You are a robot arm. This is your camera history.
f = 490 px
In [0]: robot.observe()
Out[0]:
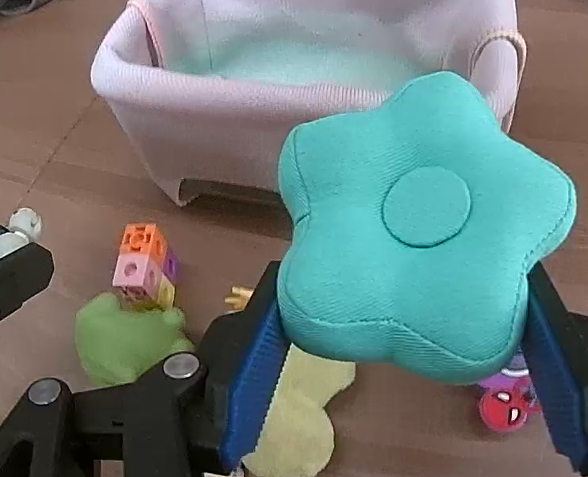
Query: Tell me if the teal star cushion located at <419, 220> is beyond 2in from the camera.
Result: Yes.
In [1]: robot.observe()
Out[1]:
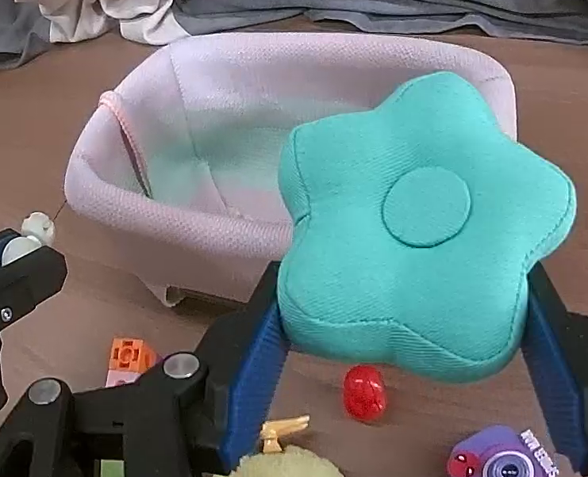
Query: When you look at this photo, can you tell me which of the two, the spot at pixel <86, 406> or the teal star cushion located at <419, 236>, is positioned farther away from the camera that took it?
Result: The teal star cushion located at <419, 236>.
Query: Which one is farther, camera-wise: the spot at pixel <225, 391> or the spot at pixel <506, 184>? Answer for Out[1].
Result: The spot at pixel <506, 184>.
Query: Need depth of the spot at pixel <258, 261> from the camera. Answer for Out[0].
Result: 11.6in.
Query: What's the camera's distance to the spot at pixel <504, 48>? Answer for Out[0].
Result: 7.9in.
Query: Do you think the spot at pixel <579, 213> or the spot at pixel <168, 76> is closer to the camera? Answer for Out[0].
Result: The spot at pixel <168, 76>.
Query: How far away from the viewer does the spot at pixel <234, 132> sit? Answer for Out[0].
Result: 9.3in.
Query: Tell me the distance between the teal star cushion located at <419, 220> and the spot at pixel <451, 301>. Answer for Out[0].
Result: 0.8in.
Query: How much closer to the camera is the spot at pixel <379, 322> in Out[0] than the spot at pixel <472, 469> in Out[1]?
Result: 4.2in.
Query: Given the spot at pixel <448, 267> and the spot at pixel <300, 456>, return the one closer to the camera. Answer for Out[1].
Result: The spot at pixel <448, 267>.
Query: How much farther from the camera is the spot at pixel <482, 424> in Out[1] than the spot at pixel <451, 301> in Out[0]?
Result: 5.5in.
